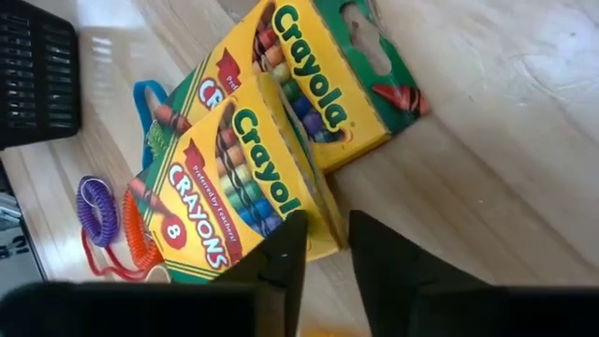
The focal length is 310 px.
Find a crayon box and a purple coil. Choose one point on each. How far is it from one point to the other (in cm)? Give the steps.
Crayon box: at (219, 190), depth ~ 12.4 cm
Purple coil: at (94, 196), depth ~ 22.6 cm
Gap in the image plane ~ 12.1 cm
Depth gap = 22.6 - 12.4 = 10.2 cm
Straight-line distance = sqrt(gap in the image plane**2 + depth gap**2) = sqrt(12.1**2 + 10.2**2) = 15.8 cm
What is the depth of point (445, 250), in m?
0.102
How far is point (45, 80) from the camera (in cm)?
21.9
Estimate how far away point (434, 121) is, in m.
0.100
